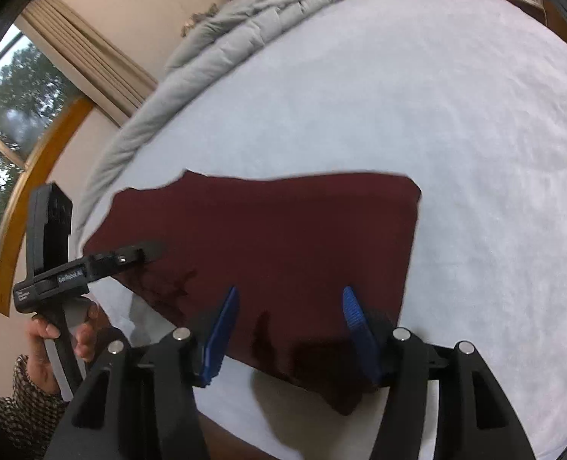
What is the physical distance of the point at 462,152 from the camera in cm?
16.7

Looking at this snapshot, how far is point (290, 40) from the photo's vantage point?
56.9cm

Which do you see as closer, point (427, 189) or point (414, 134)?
point (427, 189)

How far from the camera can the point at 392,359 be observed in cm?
6.5

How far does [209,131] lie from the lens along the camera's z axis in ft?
1.483

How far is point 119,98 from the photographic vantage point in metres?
0.977

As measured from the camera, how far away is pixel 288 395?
0.542 feet

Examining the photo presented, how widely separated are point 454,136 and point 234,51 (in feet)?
2.475

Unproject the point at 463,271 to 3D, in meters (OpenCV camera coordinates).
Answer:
(0.130, 0.030, 0.130)

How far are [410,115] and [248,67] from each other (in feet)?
1.858

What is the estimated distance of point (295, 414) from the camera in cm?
15.4

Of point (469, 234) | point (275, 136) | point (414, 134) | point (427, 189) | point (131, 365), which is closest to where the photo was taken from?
point (131, 365)

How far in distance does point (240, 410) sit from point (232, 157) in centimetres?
34.5

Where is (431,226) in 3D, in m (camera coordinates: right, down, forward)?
(0.117, -0.003, 0.159)

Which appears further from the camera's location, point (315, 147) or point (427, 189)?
point (315, 147)

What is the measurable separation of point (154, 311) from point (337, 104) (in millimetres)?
404

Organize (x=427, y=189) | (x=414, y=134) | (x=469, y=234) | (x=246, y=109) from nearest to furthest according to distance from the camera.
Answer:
(x=469, y=234), (x=427, y=189), (x=414, y=134), (x=246, y=109)

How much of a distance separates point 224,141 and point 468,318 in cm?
42.6

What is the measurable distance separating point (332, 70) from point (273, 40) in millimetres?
517

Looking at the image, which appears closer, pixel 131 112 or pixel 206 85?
pixel 206 85

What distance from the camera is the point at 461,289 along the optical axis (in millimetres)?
126

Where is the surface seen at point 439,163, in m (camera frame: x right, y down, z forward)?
(0.147, -0.063, 0.178)

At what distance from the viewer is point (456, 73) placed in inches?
8.32
